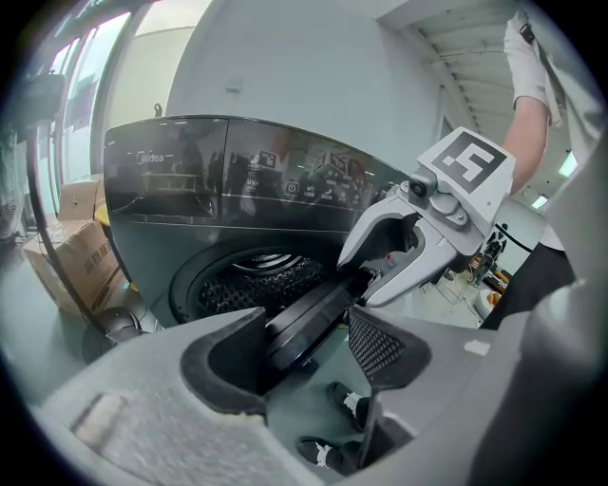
### Distance from camera to the spot at (326, 140) minus distance to the spot at (424, 235): what is it?
5.4 cm

### From this vantage point, how far off is the spot at (203, 206)?
15.7 cm

### How much distance separates the camera from the spot at (294, 203)?
19.3 cm

### What is the depth value of the spot at (185, 167)?
12.9 cm

### Tell me how much more distant the spot at (254, 248) is than the spot at (268, 143).
6.5 cm

### What's the straight distance from the spot at (424, 235) over to the spot at (254, 248)?
21.7 cm

